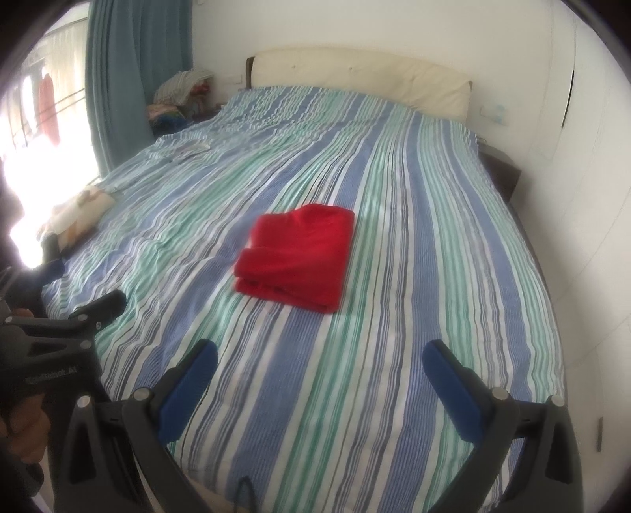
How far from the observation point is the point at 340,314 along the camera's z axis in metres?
0.39

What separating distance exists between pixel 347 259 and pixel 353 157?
1.820 feet

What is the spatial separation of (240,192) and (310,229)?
26.4 cm

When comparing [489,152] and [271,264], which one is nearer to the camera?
[271,264]

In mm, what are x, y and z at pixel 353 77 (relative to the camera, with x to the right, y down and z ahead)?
(219, -1280, 1216)

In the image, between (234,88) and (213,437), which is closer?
(213,437)

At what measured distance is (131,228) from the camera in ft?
1.71

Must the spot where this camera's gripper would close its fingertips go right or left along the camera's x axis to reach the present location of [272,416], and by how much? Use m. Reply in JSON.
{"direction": "left", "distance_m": 0.064}

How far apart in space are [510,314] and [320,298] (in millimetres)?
384

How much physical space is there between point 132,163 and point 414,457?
4.808 ft

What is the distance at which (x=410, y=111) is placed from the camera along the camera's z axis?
1.20 metres

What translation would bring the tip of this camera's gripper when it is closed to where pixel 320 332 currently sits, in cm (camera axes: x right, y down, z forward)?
(0.0, 5.7, 23.4)

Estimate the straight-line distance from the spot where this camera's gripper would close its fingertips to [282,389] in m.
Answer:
0.22

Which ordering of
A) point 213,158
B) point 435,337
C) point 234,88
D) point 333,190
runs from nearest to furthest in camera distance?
1. point 435,337
2. point 333,190
3. point 213,158
4. point 234,88

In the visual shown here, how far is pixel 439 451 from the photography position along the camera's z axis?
9.31 inches

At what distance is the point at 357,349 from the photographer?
13.61 inches

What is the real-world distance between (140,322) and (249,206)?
1.228 ft

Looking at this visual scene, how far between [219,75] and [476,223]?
237.1 centimetres

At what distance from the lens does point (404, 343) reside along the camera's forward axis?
35.0 centimetres

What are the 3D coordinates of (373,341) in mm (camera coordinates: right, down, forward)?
(82, 107, 354)

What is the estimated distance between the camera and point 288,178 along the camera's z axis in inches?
26.81

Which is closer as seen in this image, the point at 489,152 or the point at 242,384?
the point at 242,384

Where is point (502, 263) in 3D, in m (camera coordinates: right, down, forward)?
(0.428, -0.017, 0.452)

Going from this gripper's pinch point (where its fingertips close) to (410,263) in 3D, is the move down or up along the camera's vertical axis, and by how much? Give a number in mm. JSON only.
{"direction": "up", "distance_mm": 53}

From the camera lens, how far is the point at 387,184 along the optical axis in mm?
663

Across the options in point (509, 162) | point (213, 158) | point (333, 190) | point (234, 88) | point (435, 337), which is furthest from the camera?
point (234, 88)

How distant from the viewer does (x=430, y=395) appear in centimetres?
29.4
